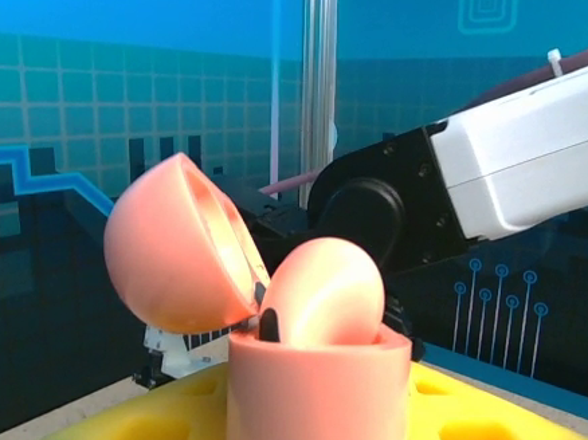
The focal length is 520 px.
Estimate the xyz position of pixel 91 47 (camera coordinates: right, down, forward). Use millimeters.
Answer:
(-219, -187, 562)

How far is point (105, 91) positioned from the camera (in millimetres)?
582

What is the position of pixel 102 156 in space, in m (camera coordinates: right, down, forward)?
(-0.216, -0.072, 0.592)

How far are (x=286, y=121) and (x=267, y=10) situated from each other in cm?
16.5

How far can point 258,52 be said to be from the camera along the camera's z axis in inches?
29.12

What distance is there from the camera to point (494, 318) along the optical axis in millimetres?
704

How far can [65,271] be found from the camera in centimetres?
58.0

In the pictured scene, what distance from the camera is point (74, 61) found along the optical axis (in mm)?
550

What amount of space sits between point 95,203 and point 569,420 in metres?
0.585

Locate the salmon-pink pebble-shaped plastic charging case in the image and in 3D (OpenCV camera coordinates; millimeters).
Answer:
[313,417], at (2, 19, 50)

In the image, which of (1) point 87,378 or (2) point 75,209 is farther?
(1) point 87,378

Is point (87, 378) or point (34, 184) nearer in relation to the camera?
point (34, 184)

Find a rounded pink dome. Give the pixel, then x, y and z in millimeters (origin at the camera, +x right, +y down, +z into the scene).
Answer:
[324, 290], at (4, 8, 62)

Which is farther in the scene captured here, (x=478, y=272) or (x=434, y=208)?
(x=478, y=272)

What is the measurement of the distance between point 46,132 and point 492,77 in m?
0.529

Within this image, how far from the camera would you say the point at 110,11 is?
0.570 metres

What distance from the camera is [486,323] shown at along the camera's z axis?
71.3 centimetres

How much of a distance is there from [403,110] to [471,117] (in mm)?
548

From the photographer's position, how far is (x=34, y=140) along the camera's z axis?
533 millimetres
